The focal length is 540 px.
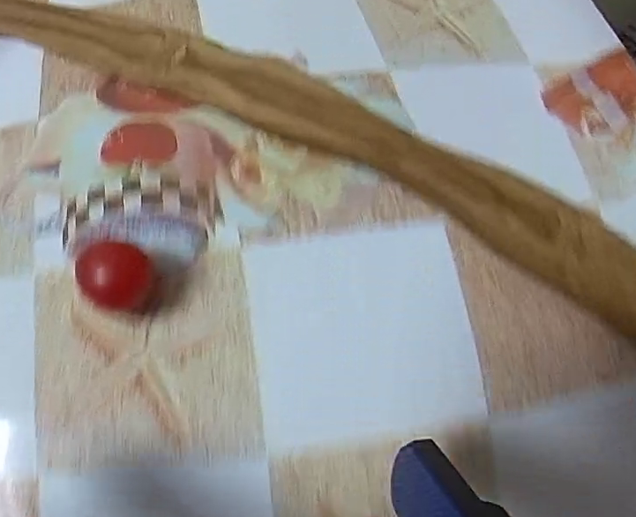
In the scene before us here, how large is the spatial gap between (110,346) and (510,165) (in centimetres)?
14.8

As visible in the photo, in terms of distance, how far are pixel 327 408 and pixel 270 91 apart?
0.103m

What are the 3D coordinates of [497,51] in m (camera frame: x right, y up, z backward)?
(0.079, 0.085, -0.208)

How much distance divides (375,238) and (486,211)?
3.7 cm

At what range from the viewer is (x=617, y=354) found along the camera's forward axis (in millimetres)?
163

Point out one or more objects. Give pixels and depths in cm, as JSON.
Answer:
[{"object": "lone tomato", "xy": [115, 273], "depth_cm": 13.9}]

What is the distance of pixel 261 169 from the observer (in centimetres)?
17.5

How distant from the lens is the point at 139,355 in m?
0.148

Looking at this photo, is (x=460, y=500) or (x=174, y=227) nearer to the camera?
(x=460, y=500)

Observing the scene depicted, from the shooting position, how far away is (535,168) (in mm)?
187

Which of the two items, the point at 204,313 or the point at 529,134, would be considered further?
the point at 529,134

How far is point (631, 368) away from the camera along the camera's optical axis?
6.37 inches

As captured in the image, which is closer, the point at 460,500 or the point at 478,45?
the point at 460,500

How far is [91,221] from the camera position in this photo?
16.3 centimetres

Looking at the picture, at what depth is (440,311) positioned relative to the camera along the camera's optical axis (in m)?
0.162

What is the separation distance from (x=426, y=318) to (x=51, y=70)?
6.55 inches

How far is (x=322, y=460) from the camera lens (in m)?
0.142

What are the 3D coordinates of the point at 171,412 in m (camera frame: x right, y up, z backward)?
(-0.040, -0.043, -0.142)
